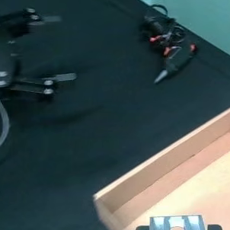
Pick the farther one: point (147, 46) or point (108, 224). -> Point (147, 46).
Depth order question: does point (65, 78) come after point (154, 146) going away from the camera? -> Nope.
Between point (46, 122) and point (37, 17), which is nearer the lens? -> Point (37, 17).
does point (227, 135) sit further than 20 centimetres away from the lens -> Yep.
